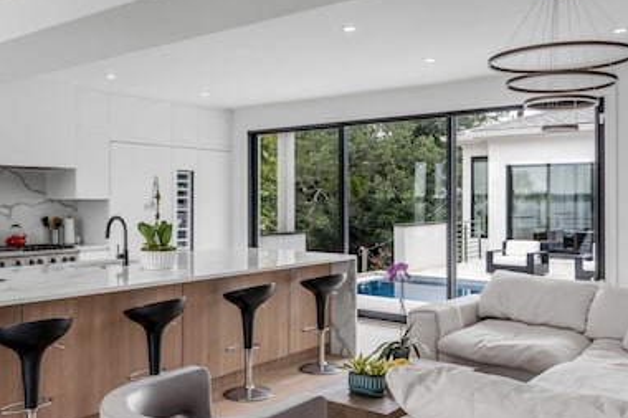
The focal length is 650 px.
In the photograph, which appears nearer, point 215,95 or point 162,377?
point 162,377

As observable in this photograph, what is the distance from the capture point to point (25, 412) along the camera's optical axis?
10.7 ft

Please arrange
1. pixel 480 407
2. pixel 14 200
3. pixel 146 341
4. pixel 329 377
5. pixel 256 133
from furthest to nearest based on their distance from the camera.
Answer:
pixel 256 133, pixel 14 200, pixel 329 377, pixel 146 341, pixel 480 407

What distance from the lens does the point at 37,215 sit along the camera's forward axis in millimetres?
7003

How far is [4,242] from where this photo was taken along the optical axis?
6.65 meters

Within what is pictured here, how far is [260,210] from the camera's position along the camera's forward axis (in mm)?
8621

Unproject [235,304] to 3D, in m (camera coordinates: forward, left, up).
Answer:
(4.42, 0.54, -0.65)

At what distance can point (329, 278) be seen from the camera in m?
4.93

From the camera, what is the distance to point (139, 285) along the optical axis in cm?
375

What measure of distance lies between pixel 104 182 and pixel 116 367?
3.60 m

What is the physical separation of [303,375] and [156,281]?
1.66m

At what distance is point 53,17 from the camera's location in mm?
3554

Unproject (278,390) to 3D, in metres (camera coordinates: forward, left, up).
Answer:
(4.65, 0.26, -1.29)

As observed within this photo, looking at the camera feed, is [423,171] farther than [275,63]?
Yes

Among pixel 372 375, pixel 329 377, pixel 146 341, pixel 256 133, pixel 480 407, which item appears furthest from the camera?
pixel 256 133

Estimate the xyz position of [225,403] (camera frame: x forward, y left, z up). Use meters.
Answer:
(4.34, 0.59, -1.30)

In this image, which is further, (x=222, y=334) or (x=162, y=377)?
(x=222, y=334)

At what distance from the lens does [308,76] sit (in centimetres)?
642

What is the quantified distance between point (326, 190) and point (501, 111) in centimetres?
242

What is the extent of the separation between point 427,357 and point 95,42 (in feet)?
9.77

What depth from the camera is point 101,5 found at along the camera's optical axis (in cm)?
329

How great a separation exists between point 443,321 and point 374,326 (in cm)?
248

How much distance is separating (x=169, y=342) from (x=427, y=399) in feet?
8.32
